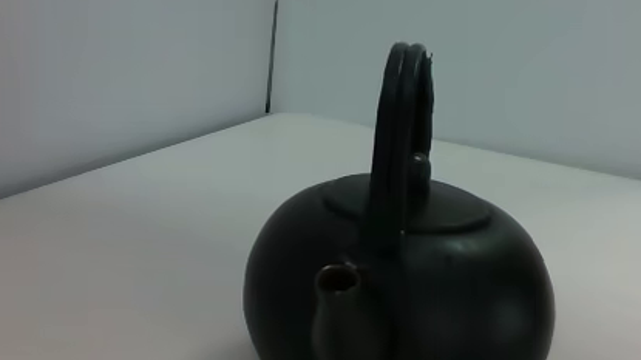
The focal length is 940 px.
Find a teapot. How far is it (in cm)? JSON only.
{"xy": [402, 319], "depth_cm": 34.8}
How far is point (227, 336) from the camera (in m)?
0.465
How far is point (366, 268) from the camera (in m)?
0.358
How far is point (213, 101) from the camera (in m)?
0.890
